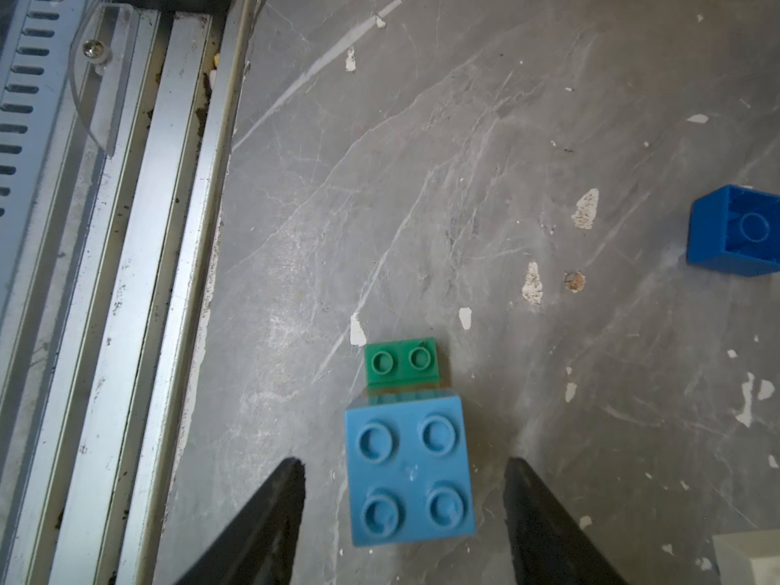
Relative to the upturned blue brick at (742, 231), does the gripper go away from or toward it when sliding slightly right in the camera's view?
toward

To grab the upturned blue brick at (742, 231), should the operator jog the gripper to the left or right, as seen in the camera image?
right

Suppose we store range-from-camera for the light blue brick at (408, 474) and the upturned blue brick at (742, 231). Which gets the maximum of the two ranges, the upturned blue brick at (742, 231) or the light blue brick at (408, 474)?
the upturned blue brick

